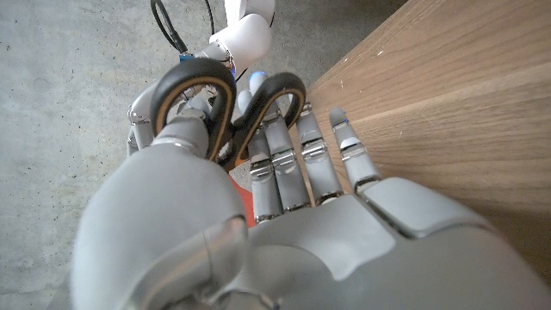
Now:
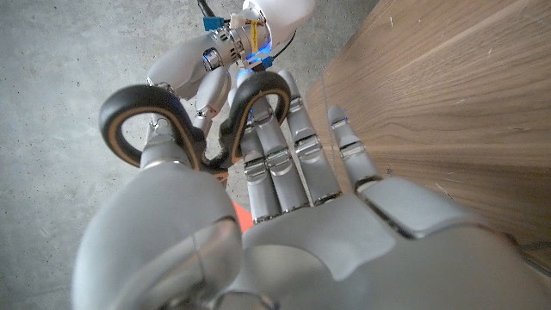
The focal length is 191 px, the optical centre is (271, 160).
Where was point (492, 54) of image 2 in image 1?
[402, 134]
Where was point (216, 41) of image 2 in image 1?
moved
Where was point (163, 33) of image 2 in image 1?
[133, 24]
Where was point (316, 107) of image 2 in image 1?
hidden
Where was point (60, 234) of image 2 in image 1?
out of view
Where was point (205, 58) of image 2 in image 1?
moved
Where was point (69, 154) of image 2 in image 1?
out of view
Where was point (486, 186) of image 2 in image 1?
hidden
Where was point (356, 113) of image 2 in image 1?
hidden
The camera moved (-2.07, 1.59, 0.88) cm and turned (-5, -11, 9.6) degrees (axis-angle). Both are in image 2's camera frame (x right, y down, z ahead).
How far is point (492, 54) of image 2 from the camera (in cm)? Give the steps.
Same point in image 1: (402, 134)
Lens distortion: small, but non-square pixels can throw off triangulation
Depth ≈ 17.2 cm
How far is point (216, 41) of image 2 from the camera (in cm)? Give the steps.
Same point in image 1: it moved, so can't triangulate
Depth ≈ 25.9 cm
